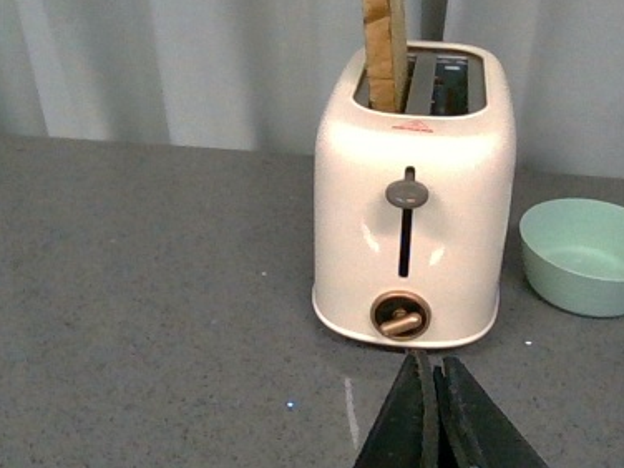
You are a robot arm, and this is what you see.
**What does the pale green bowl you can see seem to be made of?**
It seems to be made of plastic.

**Between the point at (307, 88) and the point at (570, 186), what's the distance, in centimetres? Tell me briefly.**
Around 30.1 cm.

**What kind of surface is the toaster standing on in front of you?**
It is standing on a flat, dark grey surface with a few small light specks.

**Please report the distance between the lens and the bread slice at (384, 35). Give it in centimetres. Answer in a sentence.**
That's 41.9 cm.

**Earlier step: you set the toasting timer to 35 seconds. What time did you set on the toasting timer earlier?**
I set the toasting timer to 35 seconds.

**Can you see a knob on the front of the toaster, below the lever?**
Yes, there is a knob below the lever on the front of the toaster.

**What depth does the camera see the point at (485, 9) at, in centimetres? Answer in a sentence.**
I'd say 61.9 cm.

